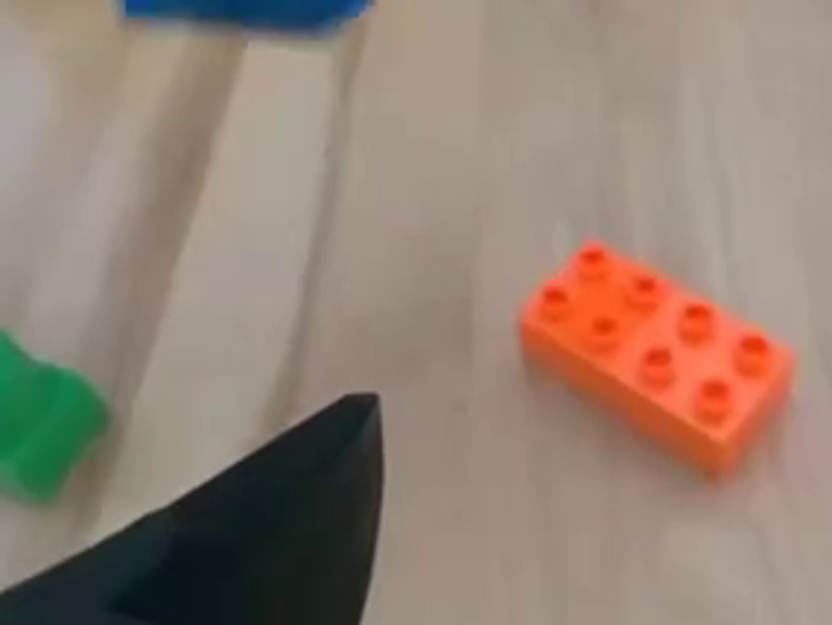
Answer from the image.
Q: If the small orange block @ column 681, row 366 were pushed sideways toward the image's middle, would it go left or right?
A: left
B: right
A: A
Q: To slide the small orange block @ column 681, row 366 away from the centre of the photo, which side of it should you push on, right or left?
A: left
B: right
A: A
